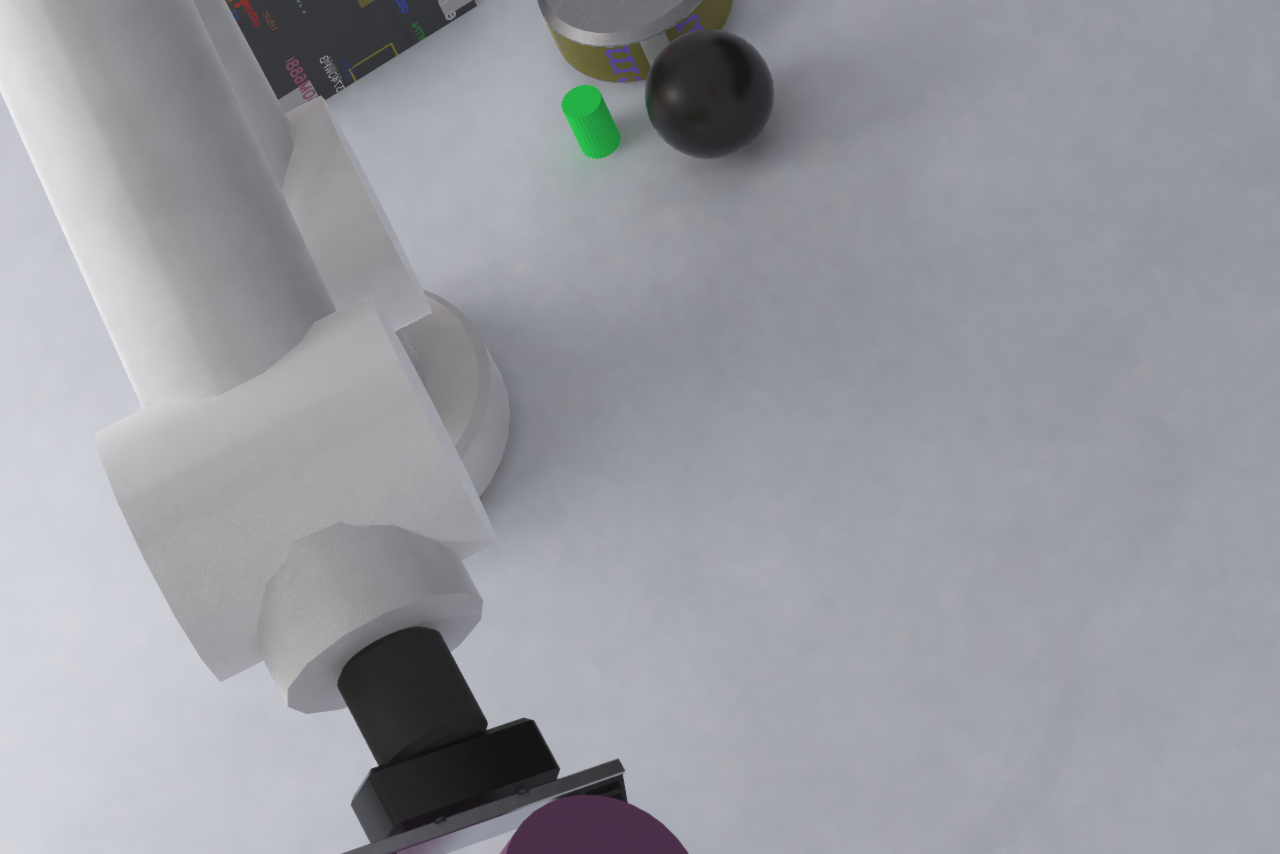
> Estimate depth: the cap located at (591, 121).
approx. 194 centimeters
> Is the point at (547, 19) at a shallower depth than the point at (374, 560)? Answer yes or no.
no
> For this image, is the camera closer to the ball located at (709, 94) or not, when compared with the point at (123, 186)? Answer yes or no.
no
> Say how much deeper the point at (676, 581) sits than the point at (17, 89).
approx. 24 centimeters
> how far between the ball located at (709, 94) and the cap located at (591, 121)
approx. 7 centimeters
> I'd like the distance from the camera to the point at (372, 170).
approx. 199 centimeters
> distance the point at (123, 186) and the point at (478, 253)
approx. 42 centimeters
